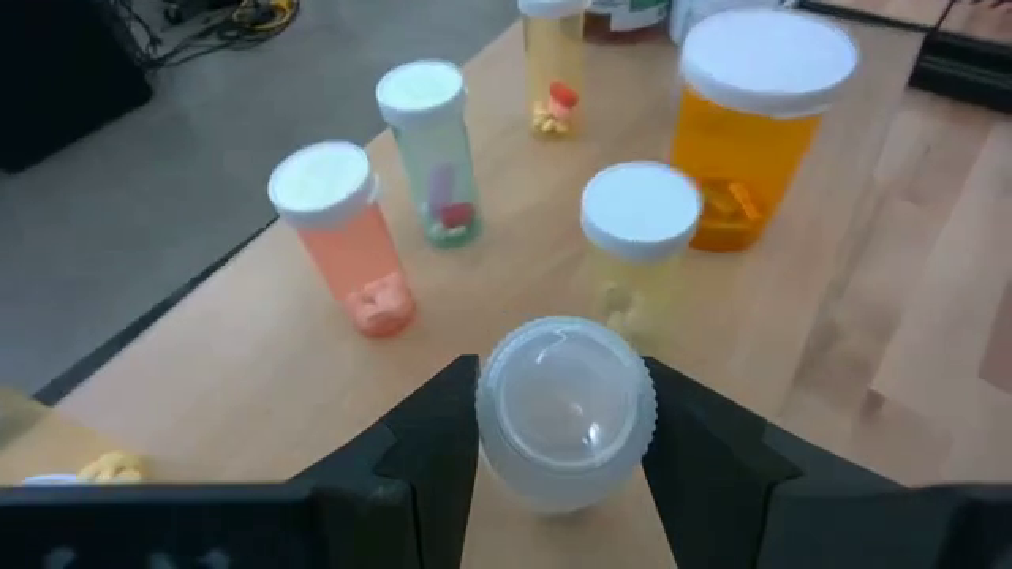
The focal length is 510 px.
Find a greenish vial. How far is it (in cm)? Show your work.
Pixel: (434, 154)
Edges: (417, 60), (437, 246)
Apparent size = sqrt((437 - 417)**2 + (246 - 60)**2) = 187 px
Actual size ~ 6.5 cm
Depth = focal length * actual size / apparent size = 510 * 6.5 / 187 = 17.7 cm
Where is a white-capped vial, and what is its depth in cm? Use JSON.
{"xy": [639, 234], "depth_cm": 11.5}
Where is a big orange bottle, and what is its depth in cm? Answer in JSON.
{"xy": [753, 128], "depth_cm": 14.8}
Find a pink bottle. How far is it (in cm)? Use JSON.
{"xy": [347, 237], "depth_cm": 14.0}
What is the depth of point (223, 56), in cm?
230.8
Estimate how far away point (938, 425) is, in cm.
28.2
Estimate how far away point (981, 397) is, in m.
0.289
